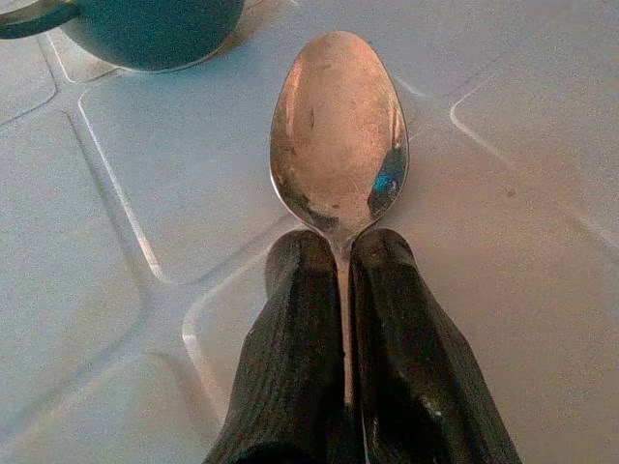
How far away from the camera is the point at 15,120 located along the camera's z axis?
0.525 feet

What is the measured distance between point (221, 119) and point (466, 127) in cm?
8.8

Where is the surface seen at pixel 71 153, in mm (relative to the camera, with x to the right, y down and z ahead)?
(-90, -28, 147)

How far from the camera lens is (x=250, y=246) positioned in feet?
0.379

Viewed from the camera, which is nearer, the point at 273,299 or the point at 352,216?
the point at 273,299

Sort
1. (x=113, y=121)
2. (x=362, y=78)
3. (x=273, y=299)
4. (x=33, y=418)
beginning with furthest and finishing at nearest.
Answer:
1. (x=113, y=121)
2. (x=362, y=78)
3. (x=33, y=418)
4. (x=273, y=299)

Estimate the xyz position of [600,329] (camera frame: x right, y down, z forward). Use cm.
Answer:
(7.3, 2.6, 9.9)

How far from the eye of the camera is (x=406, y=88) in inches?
5.69

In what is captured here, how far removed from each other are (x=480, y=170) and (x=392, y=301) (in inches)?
3.04

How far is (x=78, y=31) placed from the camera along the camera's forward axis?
0.135m

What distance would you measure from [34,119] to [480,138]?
0.173m

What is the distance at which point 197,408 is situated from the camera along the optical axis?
9.3cm

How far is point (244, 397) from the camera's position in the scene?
0.057 metres

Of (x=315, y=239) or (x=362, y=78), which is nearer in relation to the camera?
(x=315, y=239)

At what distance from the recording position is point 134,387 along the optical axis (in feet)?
0.318

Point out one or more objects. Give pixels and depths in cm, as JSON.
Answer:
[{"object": "spoon", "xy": [338, 130], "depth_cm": 11.7}]

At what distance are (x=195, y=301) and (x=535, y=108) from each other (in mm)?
131

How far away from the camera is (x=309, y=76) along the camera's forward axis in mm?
118
